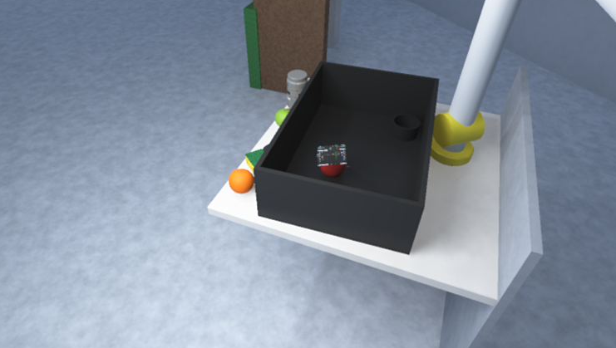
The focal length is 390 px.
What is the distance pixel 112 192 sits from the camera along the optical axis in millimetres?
1968

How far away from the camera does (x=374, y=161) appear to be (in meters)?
1.225

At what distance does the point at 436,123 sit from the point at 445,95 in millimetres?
1670

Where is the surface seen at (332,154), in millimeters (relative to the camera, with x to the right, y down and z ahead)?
(64, -51, 1039)

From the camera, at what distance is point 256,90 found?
2.737 m

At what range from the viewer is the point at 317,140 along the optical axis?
129.8cm

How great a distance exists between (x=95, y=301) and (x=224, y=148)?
104.1 cm

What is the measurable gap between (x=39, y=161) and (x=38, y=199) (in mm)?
327

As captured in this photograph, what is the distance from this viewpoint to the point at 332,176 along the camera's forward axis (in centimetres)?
113.7

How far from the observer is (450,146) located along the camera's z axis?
1.206 m

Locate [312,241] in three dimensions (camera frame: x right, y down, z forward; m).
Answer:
(0.010, 0.170, 0.997)

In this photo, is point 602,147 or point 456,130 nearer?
point 456,130

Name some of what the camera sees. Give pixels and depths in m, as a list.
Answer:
- box [332,154]: 1.039 m
- jar [295,85]: 1.358 m

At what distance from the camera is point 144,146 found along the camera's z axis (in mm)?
2249

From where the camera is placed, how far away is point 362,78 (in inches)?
53.01

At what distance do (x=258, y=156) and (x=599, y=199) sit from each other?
181.7cm
